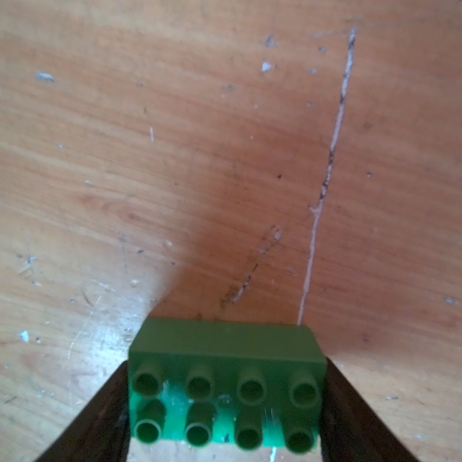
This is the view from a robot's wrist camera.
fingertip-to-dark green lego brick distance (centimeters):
1.7
